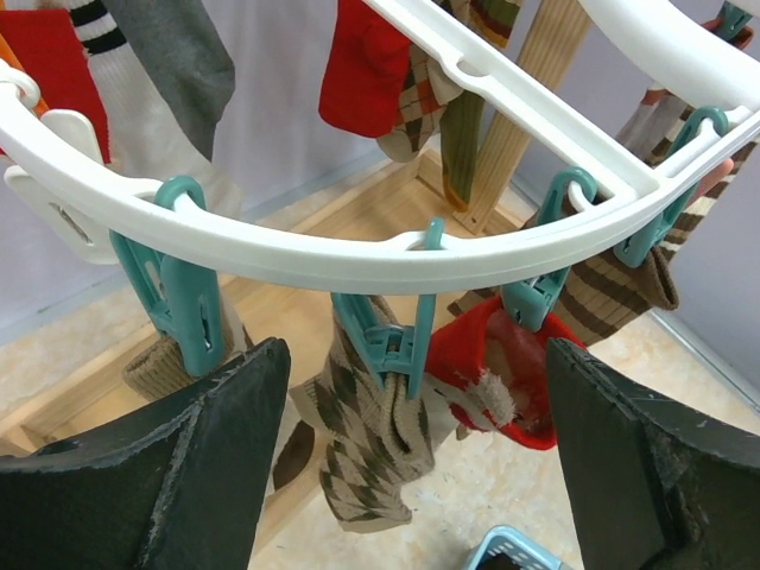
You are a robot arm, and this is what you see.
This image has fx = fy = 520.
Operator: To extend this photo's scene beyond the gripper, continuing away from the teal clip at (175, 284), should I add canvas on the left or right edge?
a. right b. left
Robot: a
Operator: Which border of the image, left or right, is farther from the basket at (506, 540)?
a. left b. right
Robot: a
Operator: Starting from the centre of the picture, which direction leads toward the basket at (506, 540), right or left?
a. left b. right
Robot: b
